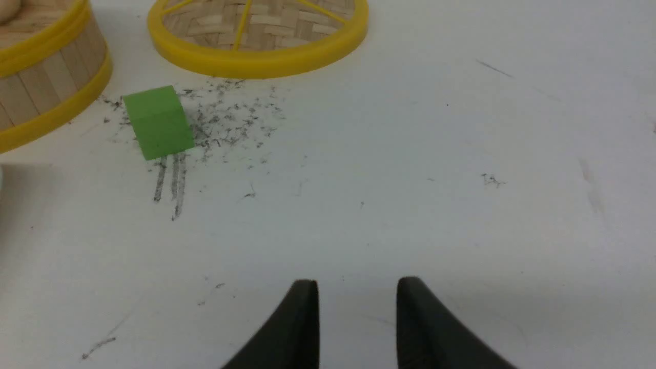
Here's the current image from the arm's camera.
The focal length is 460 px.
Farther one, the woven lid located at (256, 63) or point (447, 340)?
the woven lid located at (256, 63)
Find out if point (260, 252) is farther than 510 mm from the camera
no
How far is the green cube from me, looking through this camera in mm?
roughly 308 mm
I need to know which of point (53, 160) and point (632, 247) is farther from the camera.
point (53, 160)
